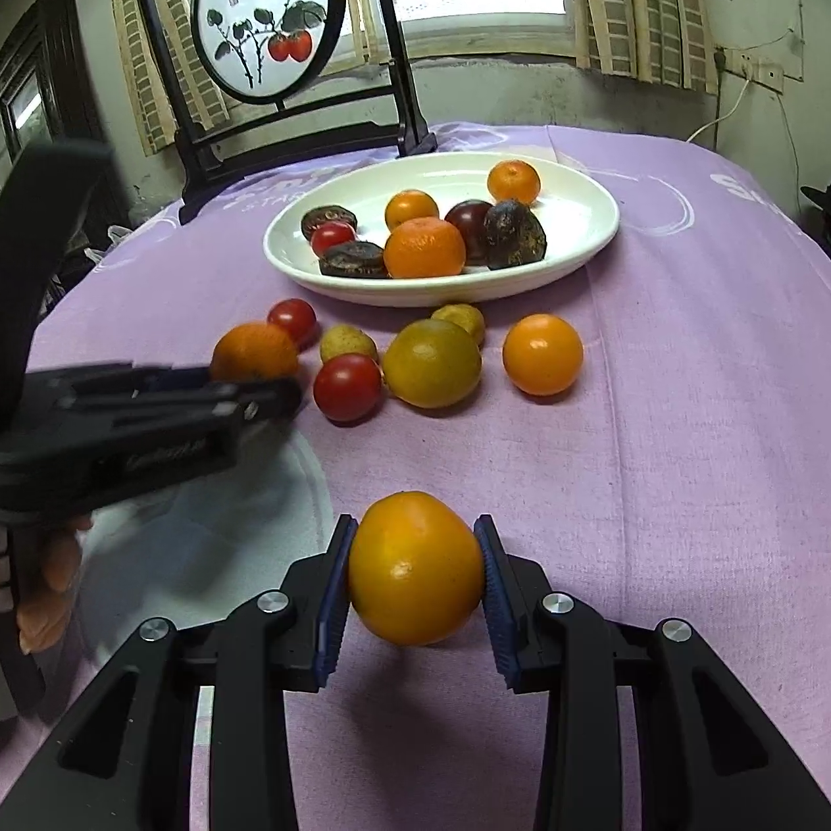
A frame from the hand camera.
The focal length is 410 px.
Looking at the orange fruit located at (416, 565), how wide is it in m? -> Maybe 0.034 meters.
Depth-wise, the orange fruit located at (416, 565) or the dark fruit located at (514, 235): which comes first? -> The orange fruit is closer to the camera.
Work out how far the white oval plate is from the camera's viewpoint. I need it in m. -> 0.262 meters, roughly.
